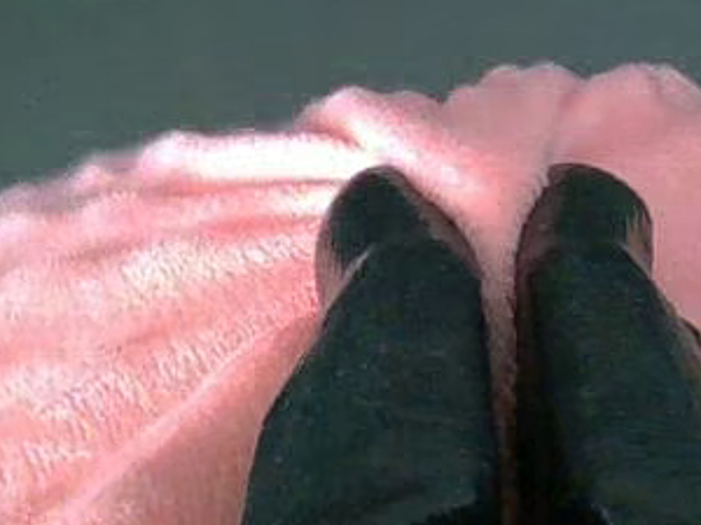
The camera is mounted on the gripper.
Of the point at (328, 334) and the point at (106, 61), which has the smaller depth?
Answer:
point at (328, 334)
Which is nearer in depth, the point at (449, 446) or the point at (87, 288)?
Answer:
point at (449, 446)
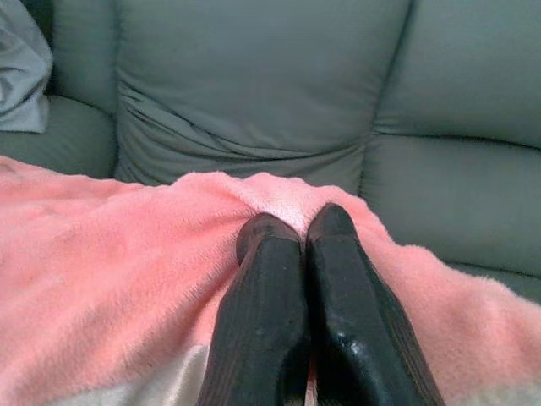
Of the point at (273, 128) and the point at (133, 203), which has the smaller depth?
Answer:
point at (133, 203)
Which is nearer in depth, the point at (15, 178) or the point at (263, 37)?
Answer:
point at (15, 178)
